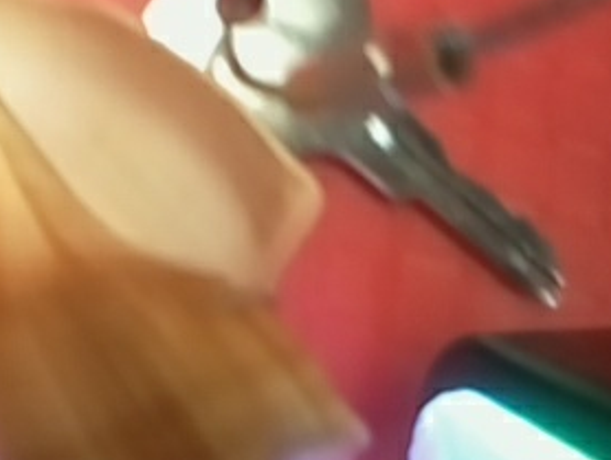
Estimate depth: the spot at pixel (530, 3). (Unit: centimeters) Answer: 8.9 centimeters
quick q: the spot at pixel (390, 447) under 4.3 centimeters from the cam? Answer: No
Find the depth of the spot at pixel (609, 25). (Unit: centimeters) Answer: 9.2 centimeters
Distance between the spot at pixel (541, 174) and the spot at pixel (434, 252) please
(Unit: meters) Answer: 0.016 meters
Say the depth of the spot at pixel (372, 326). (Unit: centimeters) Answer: 7.8 centimeters
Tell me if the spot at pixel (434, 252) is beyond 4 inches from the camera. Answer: No
